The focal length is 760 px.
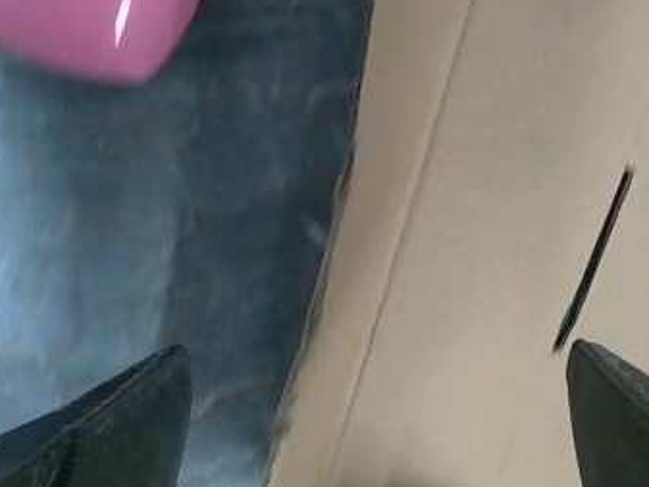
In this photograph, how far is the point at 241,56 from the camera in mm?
171

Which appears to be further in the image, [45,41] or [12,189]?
[12,189]

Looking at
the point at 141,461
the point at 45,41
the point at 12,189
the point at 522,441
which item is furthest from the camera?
the point at 522,441

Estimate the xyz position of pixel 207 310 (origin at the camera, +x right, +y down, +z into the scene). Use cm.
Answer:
(-2.9, 1.7, 19.3)

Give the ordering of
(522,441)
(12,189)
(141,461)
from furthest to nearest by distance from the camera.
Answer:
(522,441)
(12,189)
(141,461)

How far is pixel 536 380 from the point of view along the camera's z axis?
232 millimetres

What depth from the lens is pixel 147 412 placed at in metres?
0.12

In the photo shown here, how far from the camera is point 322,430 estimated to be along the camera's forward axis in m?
0.22

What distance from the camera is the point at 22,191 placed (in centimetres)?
17.0

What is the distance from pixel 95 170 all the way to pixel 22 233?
0.02 meters

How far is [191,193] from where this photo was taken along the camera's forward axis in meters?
0.18

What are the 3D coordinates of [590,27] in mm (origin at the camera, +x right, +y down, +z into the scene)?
(69, -56, 191)

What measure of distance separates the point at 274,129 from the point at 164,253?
1.55 inches

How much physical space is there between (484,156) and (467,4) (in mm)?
39

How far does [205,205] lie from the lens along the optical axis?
182 millimetres

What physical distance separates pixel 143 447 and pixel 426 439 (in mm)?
126

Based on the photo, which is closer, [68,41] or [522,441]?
[68,41]

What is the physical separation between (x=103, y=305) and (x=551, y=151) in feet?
0.40

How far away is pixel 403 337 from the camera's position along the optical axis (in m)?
0.21

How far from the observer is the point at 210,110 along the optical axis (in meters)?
0.17

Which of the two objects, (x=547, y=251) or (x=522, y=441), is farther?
(x=522, y=441)

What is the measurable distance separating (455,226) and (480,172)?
0.02 m

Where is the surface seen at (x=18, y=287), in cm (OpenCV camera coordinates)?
(-6.9, 1.0, 17.7)
